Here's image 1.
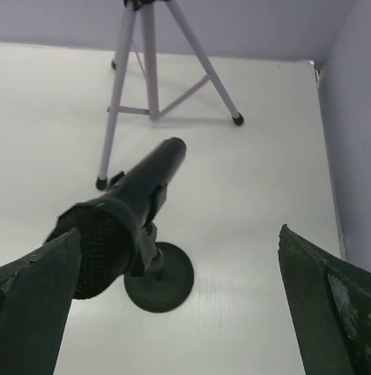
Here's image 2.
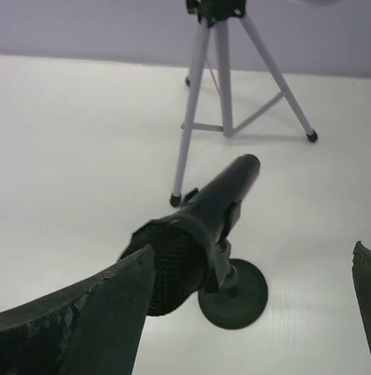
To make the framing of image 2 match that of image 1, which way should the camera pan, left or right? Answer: right
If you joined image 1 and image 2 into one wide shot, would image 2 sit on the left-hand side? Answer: yes
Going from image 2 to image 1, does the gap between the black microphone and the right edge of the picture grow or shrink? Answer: grow
